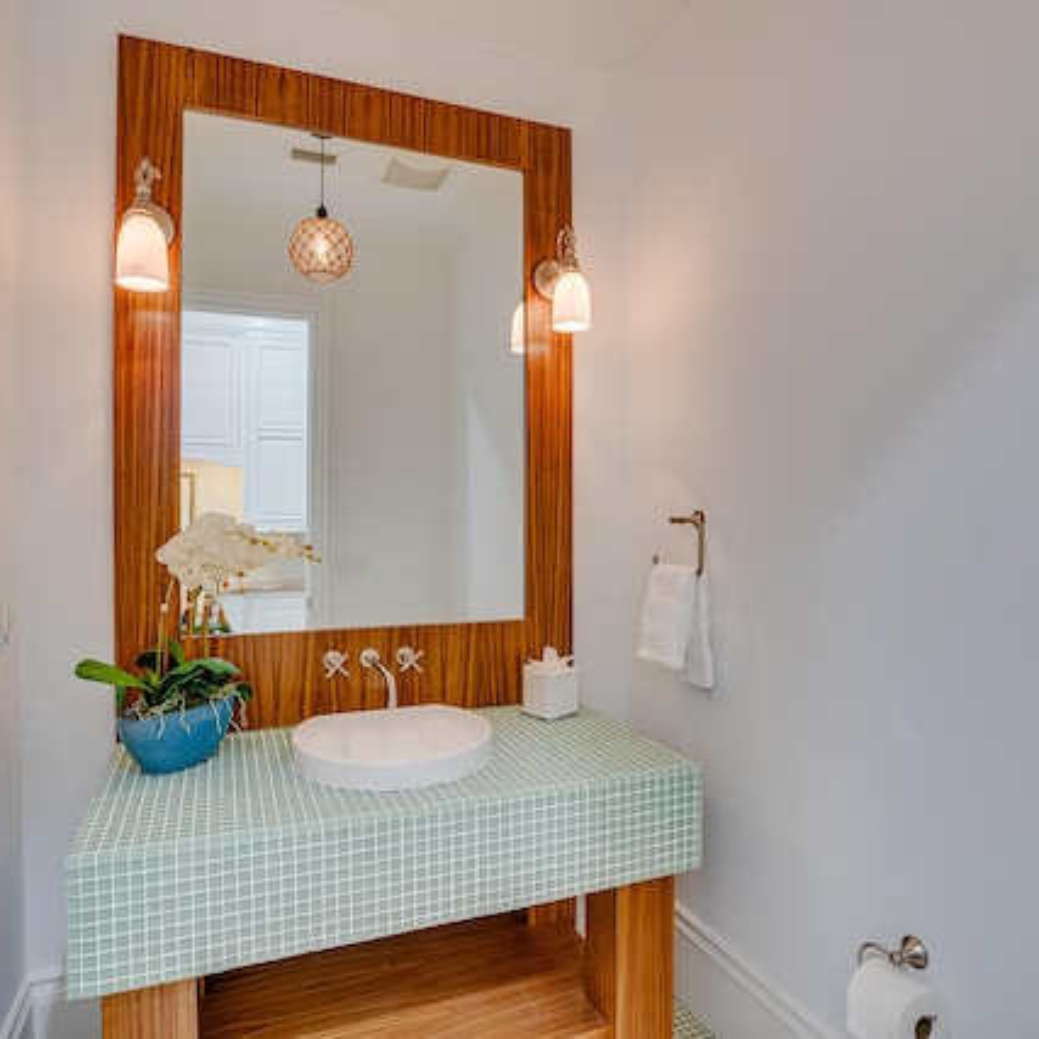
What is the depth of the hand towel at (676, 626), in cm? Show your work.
Edges: (682, 565), (682, 681)
True size ≈ 29.7 cm
Size in pixels = 681 − 565 = 116 px
Focal length ≈ 710 px
Distance = focal length × true size ÷ size in pixels = 710 × 29.7 ÷ 116 = 181.8 cm
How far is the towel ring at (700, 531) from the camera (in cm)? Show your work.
Edges: (670, 516), (701, 576)
True size ≈ 17.6 cm
Size in pixels = √((701 − 670)² + (576 − 516)²) = 68 px
Distance = focal length × true size ÷ size in pixels = 710 × 17.6 ÷ 68 = 183.8 cm
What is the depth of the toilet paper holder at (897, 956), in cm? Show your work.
Edges: (856, 950), (930, 958)
True size ≈ 13.3 cm
Size in pixels = √((930 − 856)² + (958 − 950)²) = 74 px
Distance = focal length × true size ÷ size in pixels = 710 × 13.3 ÷ 74 = 127.6 cm
